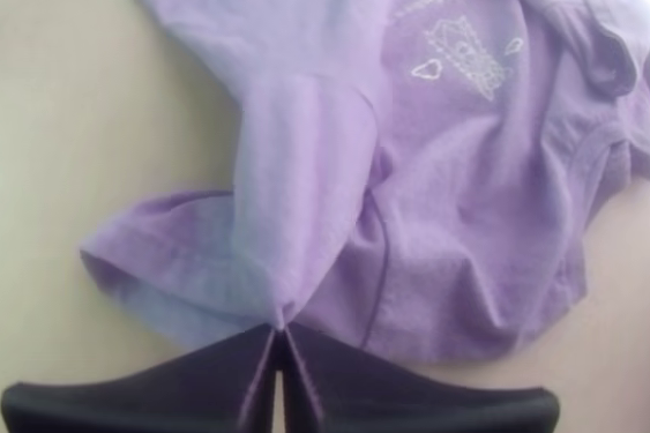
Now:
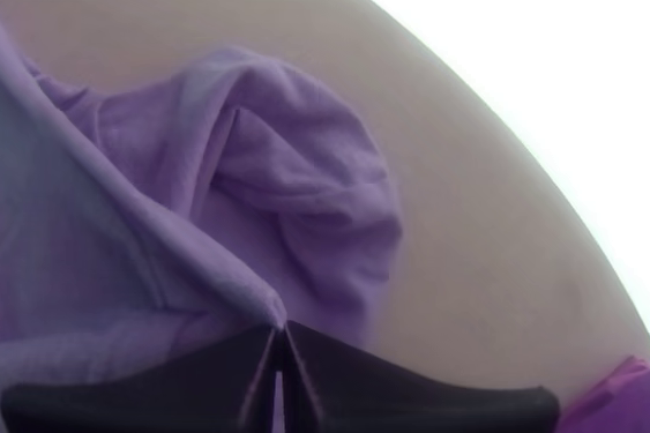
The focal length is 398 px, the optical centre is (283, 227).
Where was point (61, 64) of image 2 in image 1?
out of view
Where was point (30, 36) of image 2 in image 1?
out of view
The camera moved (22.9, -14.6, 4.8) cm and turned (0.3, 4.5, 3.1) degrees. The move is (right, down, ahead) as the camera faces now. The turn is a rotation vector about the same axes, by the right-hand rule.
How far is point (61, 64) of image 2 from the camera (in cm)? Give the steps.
Match in image 1: out of view, so can't triangulate
Depth ≈ 20.0 cm
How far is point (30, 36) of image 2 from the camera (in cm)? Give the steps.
Match in image 1: out of view, so can't triangulate
Depth ≈ 20.4 cm
